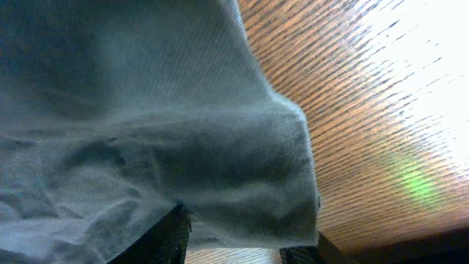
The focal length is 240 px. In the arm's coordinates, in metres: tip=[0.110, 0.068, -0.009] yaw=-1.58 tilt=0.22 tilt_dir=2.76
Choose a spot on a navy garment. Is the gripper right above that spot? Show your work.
Navy garment: pixel (150, 125)
Where the gripper would land: (231, 218)
Error right in the picture ~ -0.026 m
Error up in the picture ~ 0.041 m
Picture right, in the arm's axes = (cos(yaw), sin(yaw)) = (cos(-1.58), sin(-1.58)) = (-0.009, -1.000)
Picture up, in the arm's axes = (-sin(yaw), cos(yaw)) = (1.000, -0.009)
Move = error right * picture right + error up * picture up = -0.026 * (-0.009, -1.000) + 0.041 * (1.000, -0.009) = (0.041, 0.026) m
Target = tip + move = (0.110, 0.068) + (0.041, 0.026) = (0.151, 0.094) m
Length of the move = sqrt(0.041**2 + 0.026**2) = 0.049 m
Lined up (within 0.02 m)? 0.049 >= 0.02, so no
